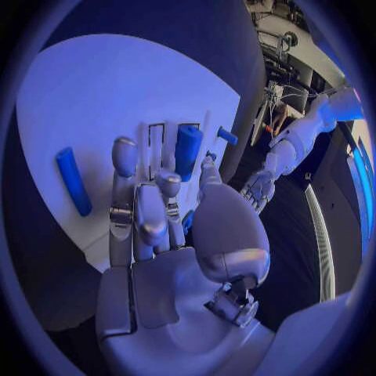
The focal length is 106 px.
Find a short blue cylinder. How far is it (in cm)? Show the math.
Location: (187, 151)
Edges: (175, 151), (197, 155)
Size in pixels = √((197 - 175)² + (155 - 151)²) = 22 px
Actual size ≈ 2.7 cm
Distance = focal length × actual size / size in pixels = 106 × 2.7 / 22 = 13.0 cm
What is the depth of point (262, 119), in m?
1.175
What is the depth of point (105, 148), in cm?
7.8
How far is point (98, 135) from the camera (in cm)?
6.8
